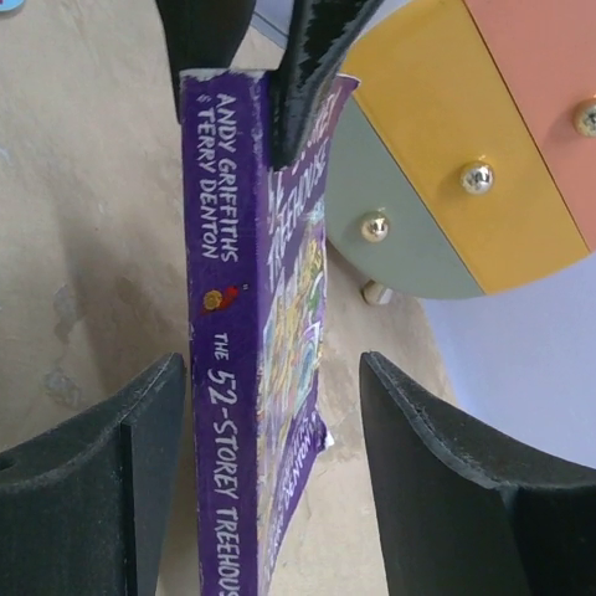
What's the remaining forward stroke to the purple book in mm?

Along the tool axis, the purple book sits beyond the tool tip by 16 mm.

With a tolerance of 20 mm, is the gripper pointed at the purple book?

No

